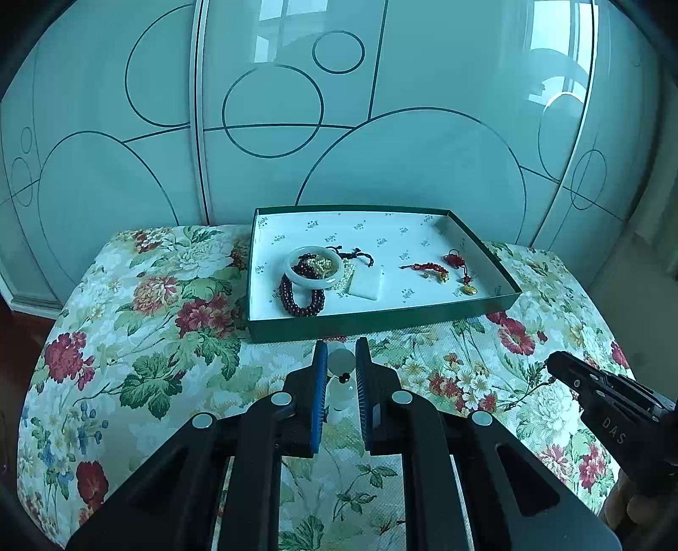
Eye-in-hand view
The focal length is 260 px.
Q: Please estimate how far the floral cloth at [148, 360] lies from the surface at [281, 257]. Answer in a sentence.
A: My estimate is 20.7 cm.
Q: Is the surface at [281, 257] located more distant from the camera compared to the floral cloth at [148, 360]?
A: Yes
Q: Would you say the surface at [153, 265] lies more than 50 cm from where the camera is?
A: No
Q: I want to know how far the surface at [283, 347] is from the camera. Tell me briefly.
A: Approximately 23.6 cm.
Q: What's the distance to the surface at [135, 371] from the camera position? Tell me briefly.
A: Somewhere near 18.4 cm.
